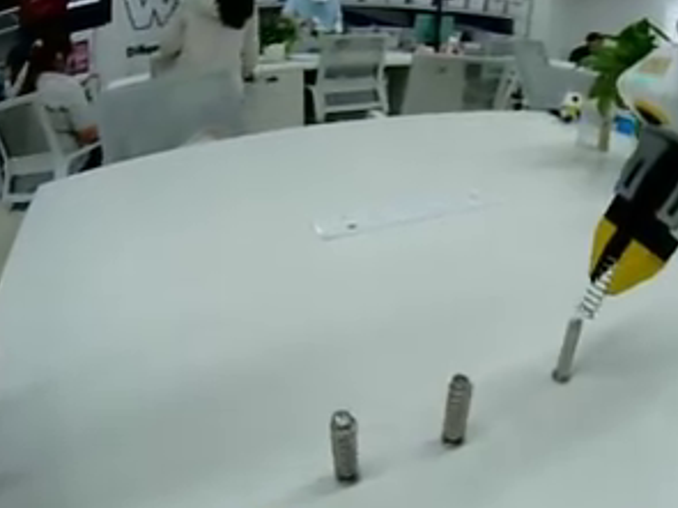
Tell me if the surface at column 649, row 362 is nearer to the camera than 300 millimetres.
no
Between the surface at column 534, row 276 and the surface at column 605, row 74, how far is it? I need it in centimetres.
58.9 centimetres
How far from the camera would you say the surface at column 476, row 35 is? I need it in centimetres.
594.4 centimetres
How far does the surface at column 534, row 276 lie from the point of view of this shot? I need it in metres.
0.511 metres
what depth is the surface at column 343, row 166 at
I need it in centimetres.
88.7 centimetres
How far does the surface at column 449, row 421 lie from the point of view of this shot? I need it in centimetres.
30.6 centimetres
